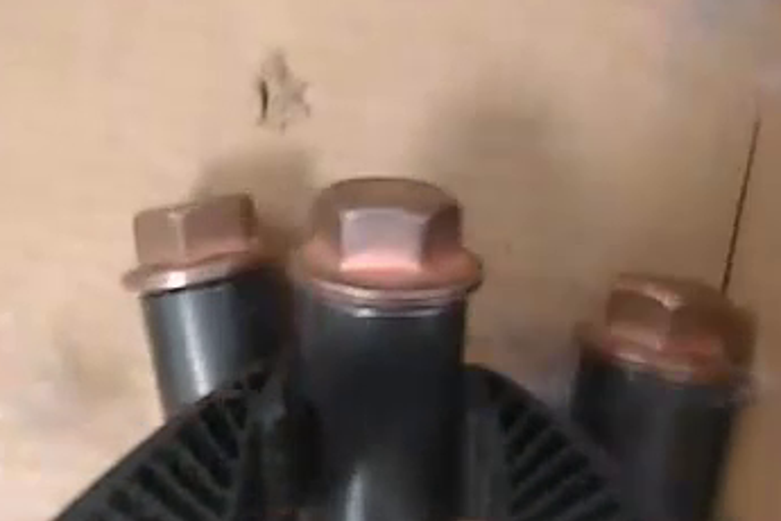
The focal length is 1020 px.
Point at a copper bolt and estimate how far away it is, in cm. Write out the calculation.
Location: (671, 327)
Edges: (607, 308), (751, 349)
Size in pixels = √((751 − 607)² + (349 − 308)²) = 150 px
Actual size ≈ 2.3 cm
Depth = focal length × actual size / size in pixels = 1020 × 2.3 / 150 = 15.6 cm
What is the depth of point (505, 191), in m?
0.17
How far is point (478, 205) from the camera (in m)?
0.17
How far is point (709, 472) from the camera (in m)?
0.15
